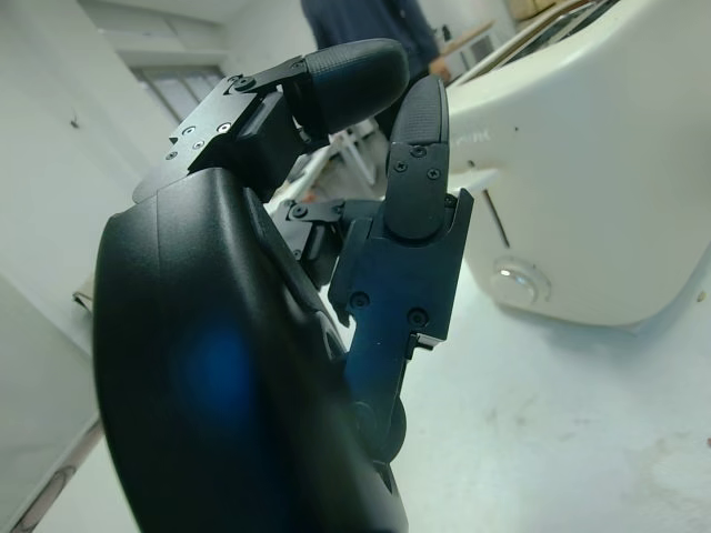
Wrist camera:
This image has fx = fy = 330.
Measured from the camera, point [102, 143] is 172.7 cm away.
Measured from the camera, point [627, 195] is 15.3 cm away.
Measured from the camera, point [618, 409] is 16.9 cm away.
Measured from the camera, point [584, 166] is 14.9 cm away.
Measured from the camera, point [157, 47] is 236.9 cm away.
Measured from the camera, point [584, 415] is 17.5 cm away.
